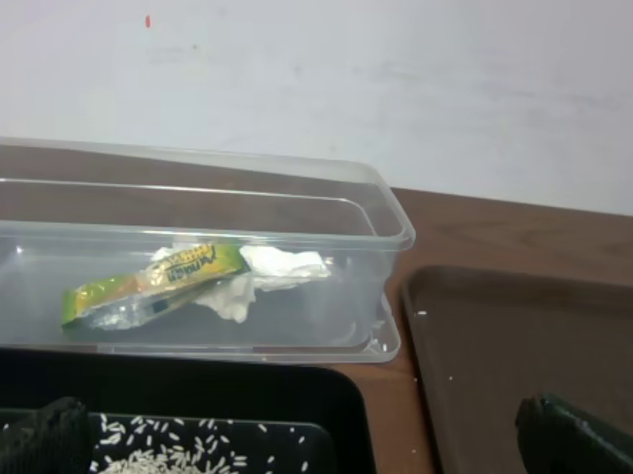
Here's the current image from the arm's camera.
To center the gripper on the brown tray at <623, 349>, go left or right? right
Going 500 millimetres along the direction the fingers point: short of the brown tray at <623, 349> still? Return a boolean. false
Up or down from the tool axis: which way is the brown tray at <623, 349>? down
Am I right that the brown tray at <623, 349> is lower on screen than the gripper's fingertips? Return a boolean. false
